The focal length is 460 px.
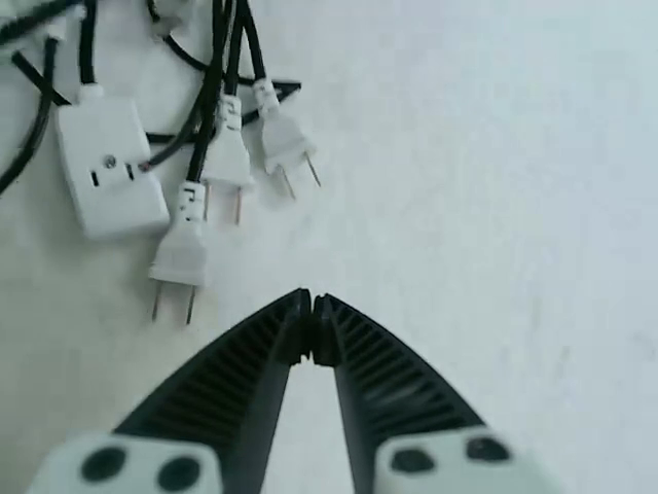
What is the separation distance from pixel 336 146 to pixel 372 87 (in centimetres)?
4.3

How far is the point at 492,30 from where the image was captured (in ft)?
0.942

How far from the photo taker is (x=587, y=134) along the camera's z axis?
28.8cm

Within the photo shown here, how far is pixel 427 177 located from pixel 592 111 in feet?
0.456

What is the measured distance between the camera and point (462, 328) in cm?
22.1

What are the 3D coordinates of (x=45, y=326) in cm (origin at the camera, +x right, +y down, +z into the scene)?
(-10.5, 2.8, 16.6)

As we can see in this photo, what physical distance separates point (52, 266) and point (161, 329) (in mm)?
46

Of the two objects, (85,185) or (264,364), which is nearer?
(264,364)

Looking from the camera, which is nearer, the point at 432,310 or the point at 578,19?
the point at 432,310

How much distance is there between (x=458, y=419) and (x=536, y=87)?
25.8 centimetres

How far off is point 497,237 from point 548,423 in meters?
0.093

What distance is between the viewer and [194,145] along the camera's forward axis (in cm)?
20.0

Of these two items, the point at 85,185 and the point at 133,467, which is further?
the point at 85,185

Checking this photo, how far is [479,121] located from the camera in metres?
0.262

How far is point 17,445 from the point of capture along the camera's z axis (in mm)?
153

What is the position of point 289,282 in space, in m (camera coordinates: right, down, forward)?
(-0.021, 0.015, 0.199)

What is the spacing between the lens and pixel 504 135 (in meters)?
0.265

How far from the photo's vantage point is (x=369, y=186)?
0.227 meters

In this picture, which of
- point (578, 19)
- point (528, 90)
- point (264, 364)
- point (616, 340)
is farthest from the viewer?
point (578, 19)

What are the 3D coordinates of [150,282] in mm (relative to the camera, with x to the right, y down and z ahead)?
(-74, 14, 182)

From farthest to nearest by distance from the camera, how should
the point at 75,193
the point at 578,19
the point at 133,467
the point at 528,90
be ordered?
the point at 578,19
the point at 528,90
the point at 75,193
the point at 133,467

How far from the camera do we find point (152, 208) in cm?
18.3

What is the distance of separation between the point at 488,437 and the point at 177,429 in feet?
0.176
